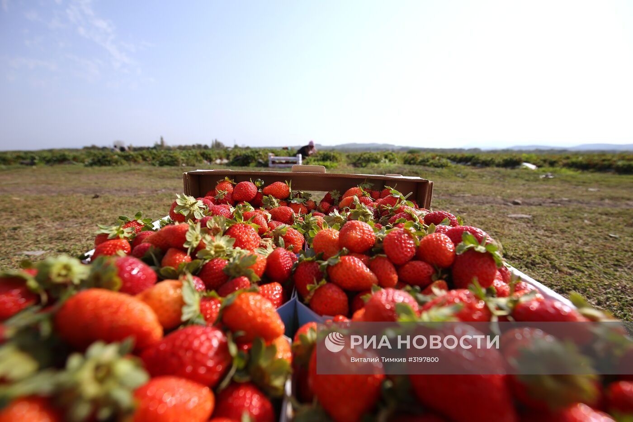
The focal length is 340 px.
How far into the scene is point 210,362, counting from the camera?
Its depth is about 6.5 in.
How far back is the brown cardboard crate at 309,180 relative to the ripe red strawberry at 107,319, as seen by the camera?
Looks like 12.6 in.
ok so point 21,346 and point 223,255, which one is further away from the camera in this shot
Point 223,255 is deeper.
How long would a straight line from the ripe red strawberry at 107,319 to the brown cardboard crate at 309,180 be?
Just about 13.5 in.
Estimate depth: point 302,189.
Point 302,189 sits about 18.7 in away.
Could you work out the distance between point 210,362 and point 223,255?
That's roughly 3.6 in.
